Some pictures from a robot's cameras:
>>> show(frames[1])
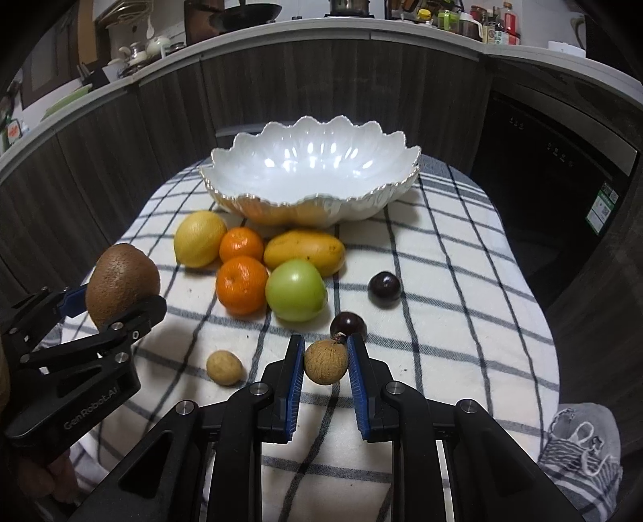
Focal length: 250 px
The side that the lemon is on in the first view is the left.
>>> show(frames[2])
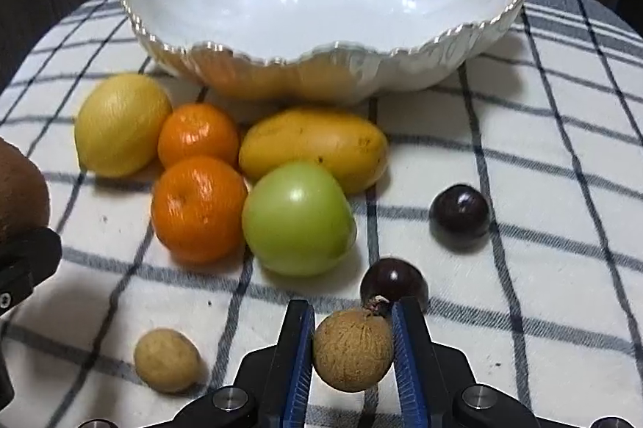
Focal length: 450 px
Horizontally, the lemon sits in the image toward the left.
